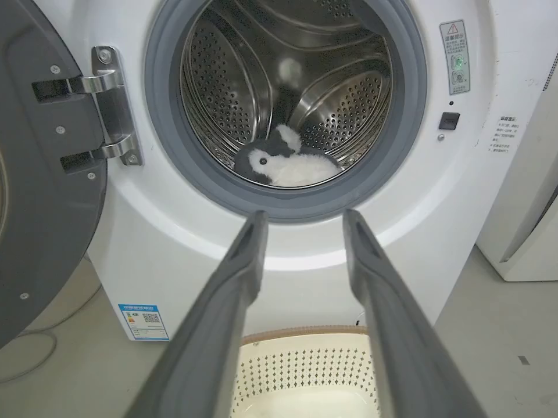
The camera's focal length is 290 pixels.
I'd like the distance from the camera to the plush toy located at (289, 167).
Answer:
~21.0 inches
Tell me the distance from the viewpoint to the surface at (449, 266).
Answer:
~17.7 inches
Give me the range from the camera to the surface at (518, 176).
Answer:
~25.6 inches
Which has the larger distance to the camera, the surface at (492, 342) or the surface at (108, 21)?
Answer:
the surface at (492, 342)
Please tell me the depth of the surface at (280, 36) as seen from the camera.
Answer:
~24.7 inches
